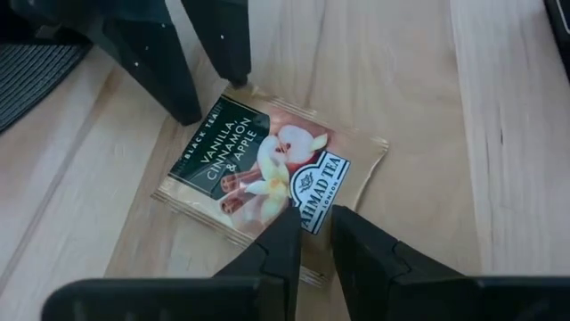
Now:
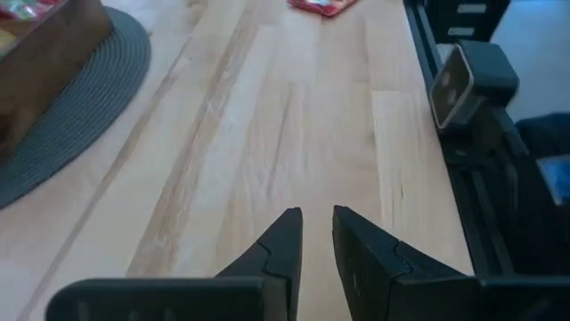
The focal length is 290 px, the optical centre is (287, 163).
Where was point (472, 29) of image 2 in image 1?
out of view
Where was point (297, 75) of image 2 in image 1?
out of view
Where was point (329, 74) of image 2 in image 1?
out of view
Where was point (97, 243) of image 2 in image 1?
[88, 167]
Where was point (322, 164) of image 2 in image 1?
[405, 47]
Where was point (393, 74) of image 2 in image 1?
out of view
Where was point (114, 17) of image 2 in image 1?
out of view
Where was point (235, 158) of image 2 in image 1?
[268, 43]
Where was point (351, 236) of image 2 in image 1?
on the gripper
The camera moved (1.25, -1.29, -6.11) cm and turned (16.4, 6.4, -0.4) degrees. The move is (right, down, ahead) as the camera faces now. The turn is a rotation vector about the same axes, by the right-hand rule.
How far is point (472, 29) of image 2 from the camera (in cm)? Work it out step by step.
In image 1: out of view, so can't triangulate
Depth ≈ 54.0 cm
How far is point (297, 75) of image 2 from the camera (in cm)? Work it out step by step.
In image 1: out of view, so can't triangulate
Depth ≈ 26.4 cm
